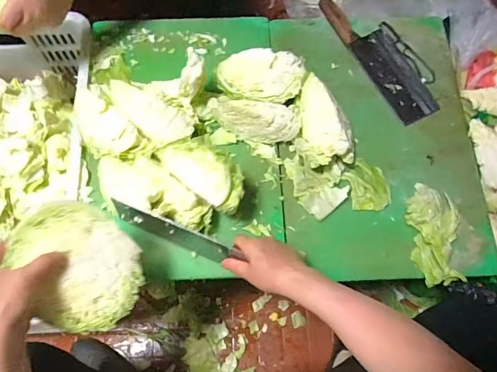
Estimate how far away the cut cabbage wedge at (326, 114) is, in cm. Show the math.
Edge pixels: (311, 72), (326, 165)
Physical span ~ 16.8 cm
Span in pixels = sqrt((326 - 311)**2 + (165 - 72)**2) = 94 px
Focal length ~ 380 px
Distance = focal length * physical span / span in pixels = 380 * 16.8 / 94 = 67.9 cm
